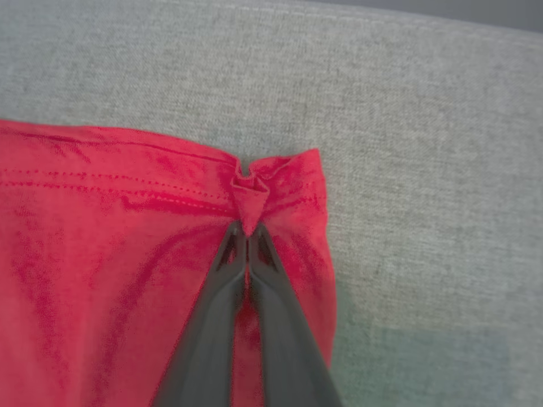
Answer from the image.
Question: Quick one: depth of pixel (319,59)? Give it in cm. Number only.
Answer: 12.7

Question: Find the real distance, not the image one, between pixel (397,193) and pixel (358,37). Give it in cm. Number only.
Answer: 7.2

Question: Can you tell how far pixel (397,193) is from the camera? Give it in cm. Number only.
Answer: 12.5

Question: How far is pixel (16,50) located from pixel (52,66)? Give it in cm. Number only.
Answer: 2.3

